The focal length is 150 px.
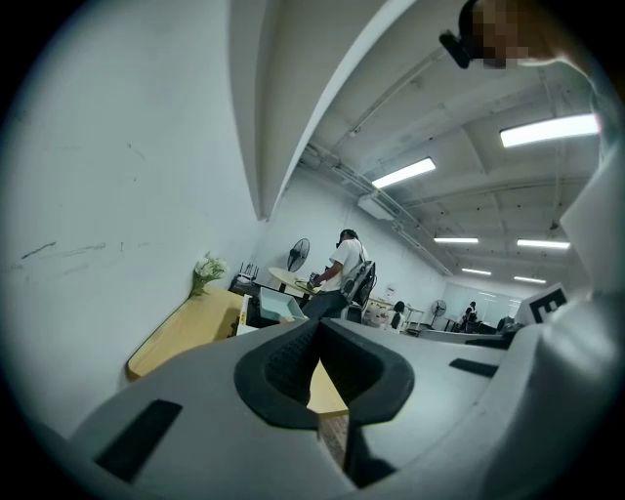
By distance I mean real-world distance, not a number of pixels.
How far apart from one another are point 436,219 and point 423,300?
129.41 inches

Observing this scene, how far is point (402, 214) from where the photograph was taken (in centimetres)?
355.7

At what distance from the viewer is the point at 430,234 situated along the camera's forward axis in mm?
3415

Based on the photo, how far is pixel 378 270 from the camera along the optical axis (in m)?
4.022

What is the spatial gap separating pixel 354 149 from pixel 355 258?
2123 mm

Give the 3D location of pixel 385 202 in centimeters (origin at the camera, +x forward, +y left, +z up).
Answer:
(316.5, -163.9, 106.7)

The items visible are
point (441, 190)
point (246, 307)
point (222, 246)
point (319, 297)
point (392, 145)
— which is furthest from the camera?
point (441, 190)

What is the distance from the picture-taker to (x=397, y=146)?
6.041 ft

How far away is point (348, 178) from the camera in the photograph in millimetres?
3020

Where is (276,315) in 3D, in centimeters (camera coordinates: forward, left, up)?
(42.9, 11.9, -21.2)

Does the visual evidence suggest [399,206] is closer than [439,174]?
No

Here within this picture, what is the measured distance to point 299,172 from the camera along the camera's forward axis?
10.612 ft

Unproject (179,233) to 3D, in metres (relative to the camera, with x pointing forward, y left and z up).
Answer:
(0.283, 0.330, 0.035)

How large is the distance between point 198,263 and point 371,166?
117.76 inches

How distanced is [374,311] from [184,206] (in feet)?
13.722

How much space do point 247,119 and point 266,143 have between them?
0.795 ft

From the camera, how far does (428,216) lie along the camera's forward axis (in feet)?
11.642

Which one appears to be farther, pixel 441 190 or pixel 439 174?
pixel 441 190

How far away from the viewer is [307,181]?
10.806 ft

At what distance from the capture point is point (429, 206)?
3175 mm

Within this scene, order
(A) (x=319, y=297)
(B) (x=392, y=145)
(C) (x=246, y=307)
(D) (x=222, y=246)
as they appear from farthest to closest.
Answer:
(B) (x=392, y=145)
(A) (x=319, y=297)
(D) (x=222, y=246)
(C) (x=246, y=307)

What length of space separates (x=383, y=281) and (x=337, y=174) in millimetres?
3250
